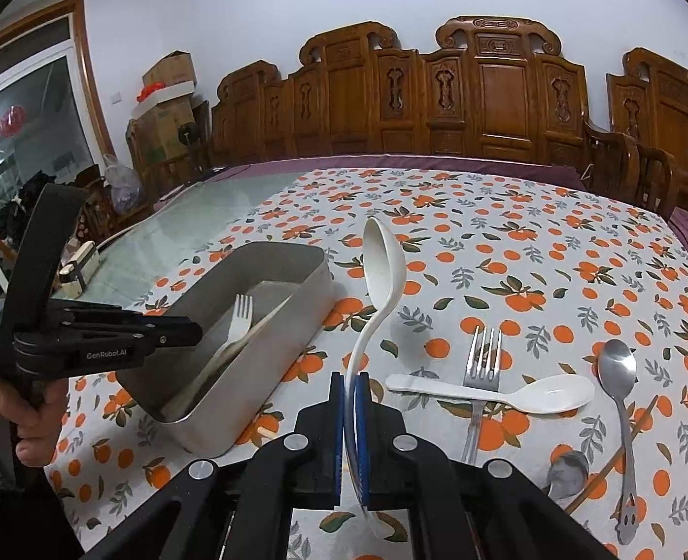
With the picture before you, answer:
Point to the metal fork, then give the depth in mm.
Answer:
(482, 370), 207 mm

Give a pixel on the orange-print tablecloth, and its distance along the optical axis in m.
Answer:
(524, 251), 0.321 m

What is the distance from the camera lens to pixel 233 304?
12.98 inches

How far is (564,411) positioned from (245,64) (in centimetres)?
208.4

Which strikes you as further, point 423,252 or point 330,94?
point 330,94

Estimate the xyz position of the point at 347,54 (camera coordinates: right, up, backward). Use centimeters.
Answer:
(1.0, 108.3, -115.9)

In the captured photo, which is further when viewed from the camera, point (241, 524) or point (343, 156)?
point (343, 156)

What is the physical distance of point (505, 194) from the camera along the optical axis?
467 mm

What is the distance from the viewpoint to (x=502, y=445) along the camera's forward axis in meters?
0.156

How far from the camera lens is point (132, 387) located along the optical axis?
0.206 m

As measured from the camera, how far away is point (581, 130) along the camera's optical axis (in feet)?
2.592

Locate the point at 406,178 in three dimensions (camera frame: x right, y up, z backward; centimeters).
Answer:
(12.6, 20.9, -58.9)

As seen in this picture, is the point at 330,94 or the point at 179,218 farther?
the point at 330,94

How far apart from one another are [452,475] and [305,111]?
164.2cm

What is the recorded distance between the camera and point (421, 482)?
5.9 centimetres

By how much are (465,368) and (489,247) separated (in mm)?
187

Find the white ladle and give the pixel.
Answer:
(381, 276)

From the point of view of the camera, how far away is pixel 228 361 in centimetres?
25.7

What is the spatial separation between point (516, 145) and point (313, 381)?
1.184 m

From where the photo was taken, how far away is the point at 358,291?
0.313 meters
